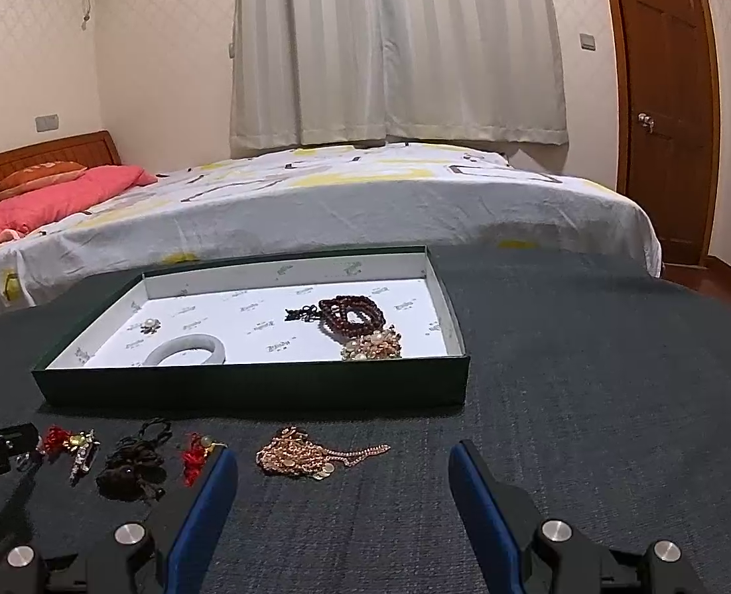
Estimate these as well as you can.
Query: does the green tray at pixel (258, 382) sit closer to the lens than the spot at (270, 142) does
Result: Yep.
Query: How much extra depth does the spot at (534, 166) have over the spot at (241, 574)? Roughly is fine. Reply in plain English.
Result: About 1779 millimetres.
Query: What depth would a depth sensor at the camera report for the spot at (301, 283)? Roughly is fine. Reply in plain English.
Result: I'd estimate 430 millimetres.
Query: Which is farther from the spot the photo was taken from, the red-and-gold knot charm at pixel (62, 438) or the spot at (407, 183)? Reply in plain English.
Result: That's the spot at (407, 183).
Query: What is the depth value of the spot at (60, 112)? Roughly is fine. Reply in plain English.
Result: Estimated at 1602 millimetres.
Query: From the camera, how far is the spot at (584, 209)? Roughly is fine. Reply in plain English.
Result: Close to 593 millimetres.
Query: I need the actual distance from the green tray at pixel (258, 382) to the red-and-gold knot charm at pixel (62, 438), not the on-screen one. Roughly is fine. Reply in plain English.
Result: I'd say 150 millimetres.
